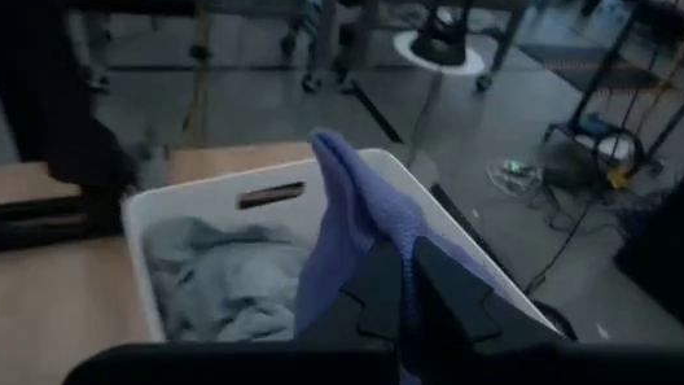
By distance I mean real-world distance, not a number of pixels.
the point at (411, 126) ↔ the point at (376, 197) distance: 2.37 m
the point at (556, 228) z distance from camera: 1.98 m
line length the grey garment at (223, 275) to the bin at (140, 223): 0.10 m
estimated depth of the bin at (140, 223): 0.42 m
closest between the grey garment at (223, 275) and the point at (410, 105): the grey garment at (223, 275)
camera range to the point at (411, 126): 2.41 m
less depth (the point at (376, 197) vs the point at (174, 112)): the point at (376, 197)
